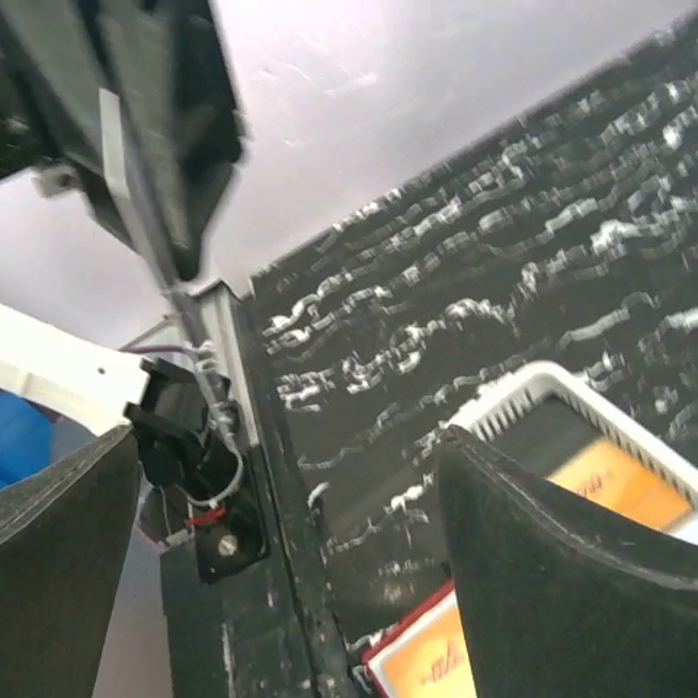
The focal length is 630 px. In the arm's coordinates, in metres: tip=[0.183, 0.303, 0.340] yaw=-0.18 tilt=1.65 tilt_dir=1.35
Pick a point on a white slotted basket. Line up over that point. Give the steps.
White slotted basket: pixel (543, 381)
Where the gripper would land: below the picture
Gap right in the picture ≈ 0.059 m
Gap up in the picture ≈ 0.231 m
Picture right, in the arm's axes = (cos(yaw), sin(yaw)) = (cos(-0.18), sin(-0.18)) = (0.984, -0.179)
Picture up, in the arm's axes = (-sin(yaw), cos(yaw)) = (0.179, 0.984)
Move = gap right * picture right + gap up * picture up = 0.059 * (0.984, -0.179) + 0.231 * (0.179, 0.984) = (0.099, 0.217) m
Goal = tip + move = (0.183, 0.303) + (0.099, 0.217) = (0.282, 0.520) m
Distance to move = sqrt(0.099^2 + 0.217^2) = 0.239 m
Lined up already (within 0.02 m)? 0.239 >= 0.02, so no
